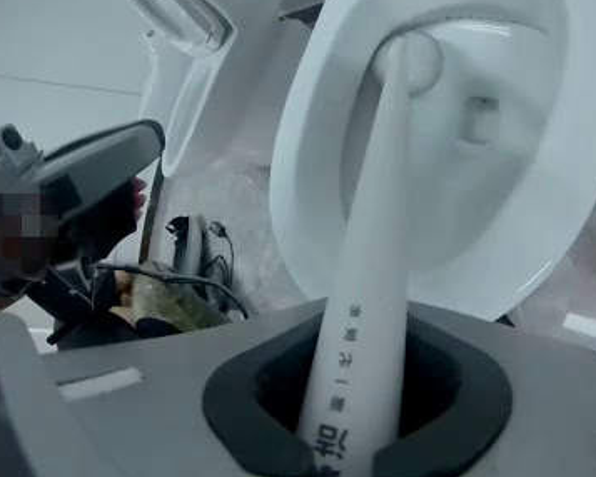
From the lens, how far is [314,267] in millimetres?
268

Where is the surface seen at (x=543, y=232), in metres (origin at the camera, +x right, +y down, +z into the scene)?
(0.148, 0.006, 0.112)

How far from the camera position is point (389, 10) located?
0.232 meters

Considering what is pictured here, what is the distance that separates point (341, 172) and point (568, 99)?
272mm

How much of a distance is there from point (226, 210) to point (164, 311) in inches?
22.64

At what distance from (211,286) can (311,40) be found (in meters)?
1.257

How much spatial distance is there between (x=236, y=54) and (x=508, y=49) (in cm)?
69.8

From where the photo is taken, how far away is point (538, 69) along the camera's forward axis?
0.583 ft

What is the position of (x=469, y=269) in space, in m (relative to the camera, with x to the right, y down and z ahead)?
(0.115, 0.027, 0.151)

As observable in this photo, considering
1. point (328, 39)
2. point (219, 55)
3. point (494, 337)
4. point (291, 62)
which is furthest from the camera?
point (291, 62)

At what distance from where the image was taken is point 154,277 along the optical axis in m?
1.017

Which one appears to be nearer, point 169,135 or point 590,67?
point 590,67

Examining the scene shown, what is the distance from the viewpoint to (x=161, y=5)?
61.0 centimetres

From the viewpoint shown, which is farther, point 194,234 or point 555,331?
point 194,234

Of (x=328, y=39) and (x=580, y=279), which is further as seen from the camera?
(x=580, y=279)

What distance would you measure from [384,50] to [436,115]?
15.6cm

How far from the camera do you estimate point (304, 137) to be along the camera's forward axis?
285 mm

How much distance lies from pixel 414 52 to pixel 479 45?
0.124 metres

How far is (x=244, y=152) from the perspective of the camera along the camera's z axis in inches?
36.09

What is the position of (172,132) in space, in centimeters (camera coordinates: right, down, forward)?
(-48.3, -36.4, 88.1)

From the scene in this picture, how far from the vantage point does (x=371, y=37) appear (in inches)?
10.37

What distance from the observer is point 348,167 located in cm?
33.8

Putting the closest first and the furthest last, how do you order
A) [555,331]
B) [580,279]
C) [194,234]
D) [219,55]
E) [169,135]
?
1. [580,279]
2. [555,331]
3. [219,55]
4. [169,135]
5. [194,234]
